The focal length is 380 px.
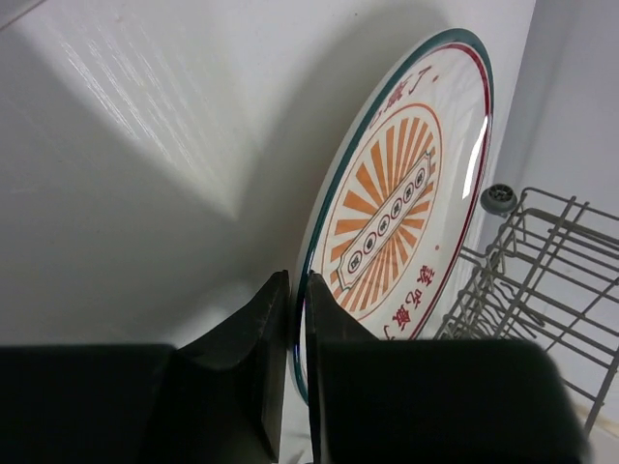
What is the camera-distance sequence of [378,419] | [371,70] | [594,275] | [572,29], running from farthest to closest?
[594,275] → [572,29] → [371,70] → [378,419]

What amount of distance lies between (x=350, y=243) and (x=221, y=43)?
4.42 inches

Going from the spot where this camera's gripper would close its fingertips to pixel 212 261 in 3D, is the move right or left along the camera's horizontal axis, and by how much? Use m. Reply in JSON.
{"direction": "left", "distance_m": 0.026}

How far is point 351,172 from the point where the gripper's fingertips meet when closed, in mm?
50

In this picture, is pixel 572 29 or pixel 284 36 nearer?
pixel 284 36

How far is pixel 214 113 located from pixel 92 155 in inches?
1.28

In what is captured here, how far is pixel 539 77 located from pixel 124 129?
431 mm

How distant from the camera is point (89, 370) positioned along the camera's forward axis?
0.105ft

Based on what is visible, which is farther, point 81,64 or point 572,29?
point 572,29

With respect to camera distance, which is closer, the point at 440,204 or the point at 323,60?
the point at 323,60

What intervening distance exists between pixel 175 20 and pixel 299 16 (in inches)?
1.55

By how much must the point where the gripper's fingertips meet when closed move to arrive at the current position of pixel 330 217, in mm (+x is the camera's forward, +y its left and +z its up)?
(10, -14, 25)

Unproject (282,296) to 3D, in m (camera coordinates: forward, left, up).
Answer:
(0.117, 0.009, -0.020)

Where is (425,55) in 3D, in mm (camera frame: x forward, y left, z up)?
(155, -46, 73)

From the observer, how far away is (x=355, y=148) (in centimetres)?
14.3

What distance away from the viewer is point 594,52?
341 mm

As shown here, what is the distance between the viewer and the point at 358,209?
17.8 centimetres

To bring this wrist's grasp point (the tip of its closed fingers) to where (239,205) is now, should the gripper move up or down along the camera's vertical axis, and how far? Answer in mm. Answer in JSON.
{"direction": "up", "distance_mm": 27}

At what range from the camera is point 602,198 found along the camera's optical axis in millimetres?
454

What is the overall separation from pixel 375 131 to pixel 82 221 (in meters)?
0.115

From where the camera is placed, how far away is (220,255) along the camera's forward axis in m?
0.123

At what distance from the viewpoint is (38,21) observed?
6.6 cm

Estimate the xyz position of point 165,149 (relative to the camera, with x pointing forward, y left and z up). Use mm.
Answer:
(95, 37, 21)

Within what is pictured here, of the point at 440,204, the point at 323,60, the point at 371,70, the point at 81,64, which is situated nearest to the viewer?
the point at 81,64

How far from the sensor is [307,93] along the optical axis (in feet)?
0.405

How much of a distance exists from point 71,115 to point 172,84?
0.024 meters

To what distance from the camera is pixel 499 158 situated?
0.481 metres
